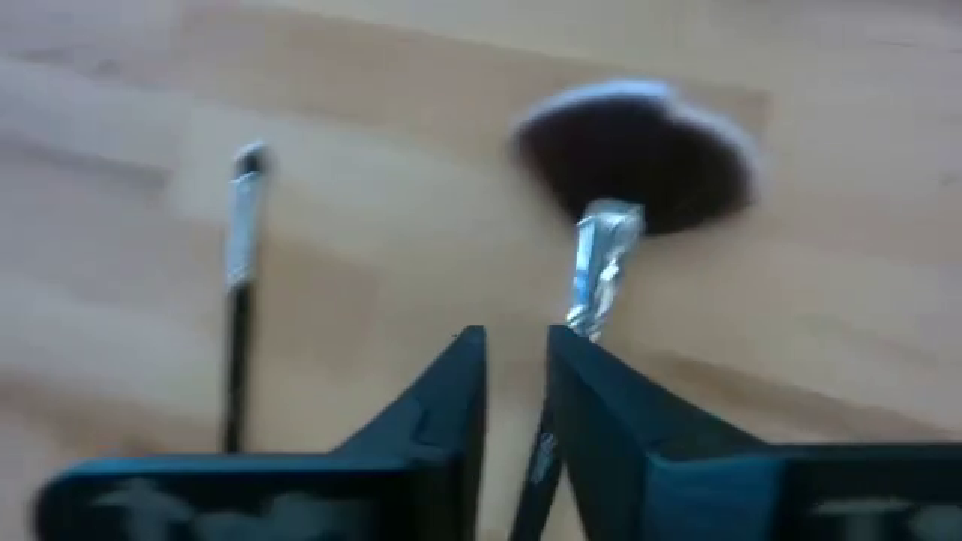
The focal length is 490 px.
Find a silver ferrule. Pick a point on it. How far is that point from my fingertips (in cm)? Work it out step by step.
Where the fingertips would meet: pixel (525, 350), depth: about 10.9 cm
Silver ferrule: pixel (245, 185), depth: about 19.2 cm
Forward = object depth - fingertip depth = 19.2 - 10.9 = 8.3 cm
Right of the fingertips: about -10.2 cm
Down from the fingertips: about -5.0 cm
Distance = sqrt(forward^2 + right^2 + down^2) = sqrt(8.3^2 + (-10.2)^2 + (-5.0)^2) = 14.1 cm
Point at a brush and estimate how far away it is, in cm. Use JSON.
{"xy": [639, 160], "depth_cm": 16.2}
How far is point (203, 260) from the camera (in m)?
0.19
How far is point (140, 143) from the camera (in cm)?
20.2
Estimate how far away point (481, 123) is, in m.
0.18
